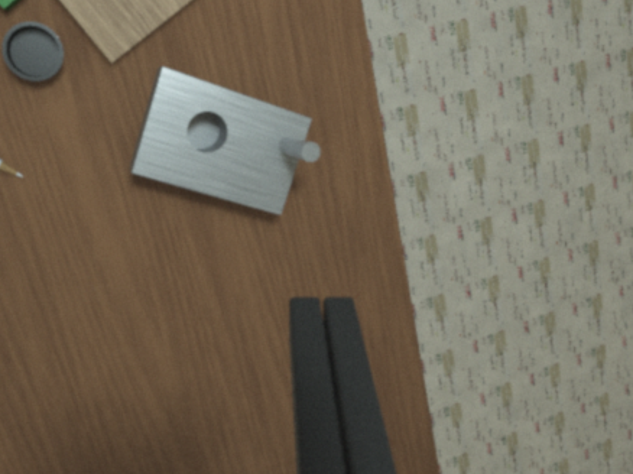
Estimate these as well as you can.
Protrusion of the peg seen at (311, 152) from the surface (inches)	2
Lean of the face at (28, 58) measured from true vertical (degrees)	90
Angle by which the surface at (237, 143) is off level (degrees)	0
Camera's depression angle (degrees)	65
